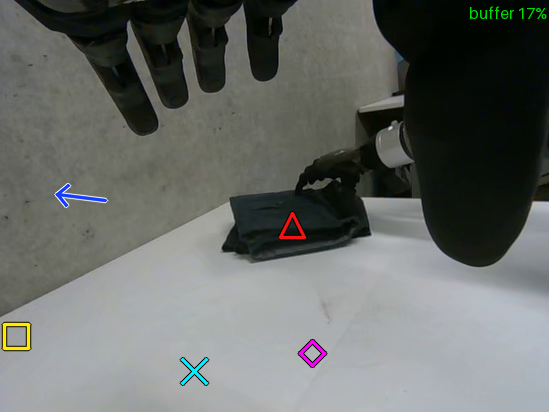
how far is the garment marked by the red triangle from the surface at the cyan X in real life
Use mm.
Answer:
272 mm.
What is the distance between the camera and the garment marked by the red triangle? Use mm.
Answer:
552 mm.
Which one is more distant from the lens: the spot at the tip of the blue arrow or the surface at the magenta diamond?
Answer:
The spot at the tip of the blue arrow.
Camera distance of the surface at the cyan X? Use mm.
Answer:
347 mm.
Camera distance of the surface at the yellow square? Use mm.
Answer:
483 mm.
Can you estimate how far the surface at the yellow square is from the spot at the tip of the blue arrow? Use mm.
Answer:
255 mm.
